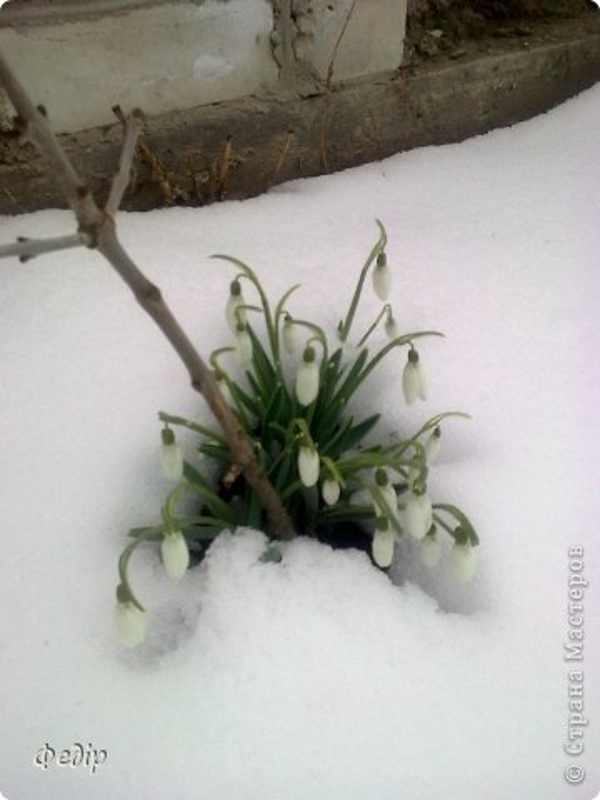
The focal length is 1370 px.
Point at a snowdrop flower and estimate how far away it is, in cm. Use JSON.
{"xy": [129, 620], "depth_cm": 53.3}
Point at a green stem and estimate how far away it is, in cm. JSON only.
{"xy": [362, 282], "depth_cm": 64.0}
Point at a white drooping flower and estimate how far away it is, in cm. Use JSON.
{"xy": [307, 377], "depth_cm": 57.8}
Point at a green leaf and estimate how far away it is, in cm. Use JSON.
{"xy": [209, 495], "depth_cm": 60.3}
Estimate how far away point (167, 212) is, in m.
0.79
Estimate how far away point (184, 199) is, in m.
0.81
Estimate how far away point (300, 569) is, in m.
0.61
